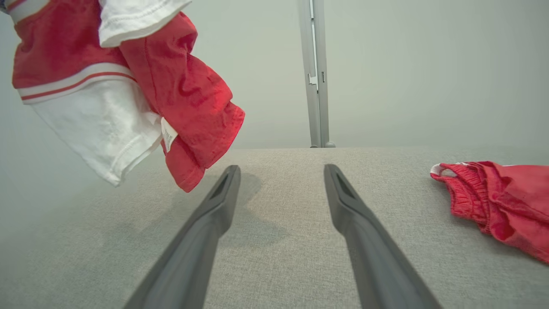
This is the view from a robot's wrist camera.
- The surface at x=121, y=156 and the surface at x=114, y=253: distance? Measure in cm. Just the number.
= 17.3
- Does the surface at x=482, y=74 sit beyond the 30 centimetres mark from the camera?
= Yes.
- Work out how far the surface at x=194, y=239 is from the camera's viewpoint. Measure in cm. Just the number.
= 6.9
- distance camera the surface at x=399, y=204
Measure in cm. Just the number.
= 28.7
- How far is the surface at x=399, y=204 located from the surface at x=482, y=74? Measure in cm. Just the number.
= 59.8
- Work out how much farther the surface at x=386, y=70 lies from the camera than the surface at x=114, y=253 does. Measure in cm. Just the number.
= 35.7
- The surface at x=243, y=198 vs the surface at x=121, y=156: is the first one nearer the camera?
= No.
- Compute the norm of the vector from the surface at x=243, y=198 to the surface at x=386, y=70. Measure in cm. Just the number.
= 60.3
